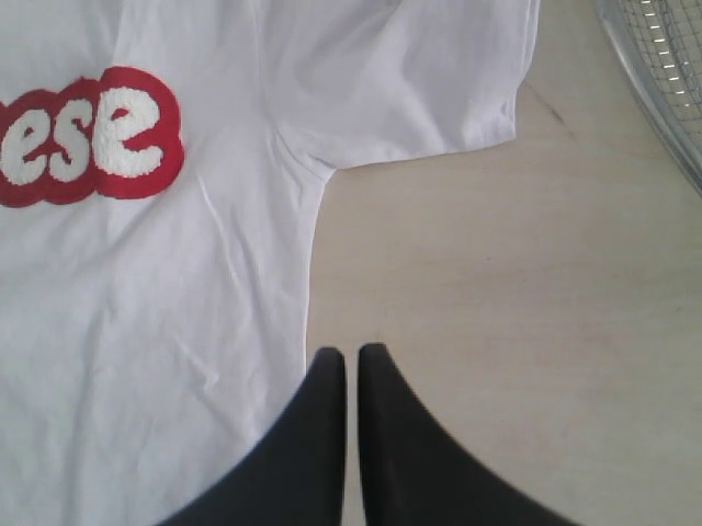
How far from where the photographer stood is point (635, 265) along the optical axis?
0.777 ft

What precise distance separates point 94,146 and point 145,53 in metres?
0.060

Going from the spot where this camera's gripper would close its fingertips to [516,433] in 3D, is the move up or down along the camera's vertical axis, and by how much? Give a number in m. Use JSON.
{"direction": "down", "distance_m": 0.050}

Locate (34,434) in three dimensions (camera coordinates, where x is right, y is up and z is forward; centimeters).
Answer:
(-15.8, -9.9, 27.5)

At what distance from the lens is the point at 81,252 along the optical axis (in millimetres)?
288

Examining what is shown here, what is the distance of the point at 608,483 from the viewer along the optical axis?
0.723 feet

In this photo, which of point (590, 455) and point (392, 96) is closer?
point (590, 455)

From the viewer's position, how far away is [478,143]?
26.2cm

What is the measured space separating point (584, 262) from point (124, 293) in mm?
223

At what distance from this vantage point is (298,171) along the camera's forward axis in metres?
0.277

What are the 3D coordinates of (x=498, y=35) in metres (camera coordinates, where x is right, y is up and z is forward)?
(0.074, 0.100, 0.271)

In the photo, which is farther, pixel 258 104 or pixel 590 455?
pixel 258 104

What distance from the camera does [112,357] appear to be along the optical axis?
274 millimetres

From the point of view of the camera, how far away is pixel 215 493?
0.067 metres

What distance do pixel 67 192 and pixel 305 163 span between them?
131 millimetres

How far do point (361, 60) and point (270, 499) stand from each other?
24.8 cm

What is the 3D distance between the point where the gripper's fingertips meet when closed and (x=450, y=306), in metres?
0.136

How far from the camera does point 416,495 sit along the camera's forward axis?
65 mm

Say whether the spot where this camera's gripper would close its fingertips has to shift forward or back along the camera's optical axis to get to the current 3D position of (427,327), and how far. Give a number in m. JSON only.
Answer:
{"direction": "forward", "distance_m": 0.129}

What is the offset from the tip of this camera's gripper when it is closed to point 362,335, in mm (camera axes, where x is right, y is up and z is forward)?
(5, -13, 134)

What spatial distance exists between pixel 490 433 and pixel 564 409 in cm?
3.2

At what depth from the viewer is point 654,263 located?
23.5cm

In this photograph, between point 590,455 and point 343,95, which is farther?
point 343,95

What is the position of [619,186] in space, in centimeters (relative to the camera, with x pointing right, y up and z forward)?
(12.1, 2.3, 24.5)

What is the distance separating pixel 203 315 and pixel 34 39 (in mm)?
204
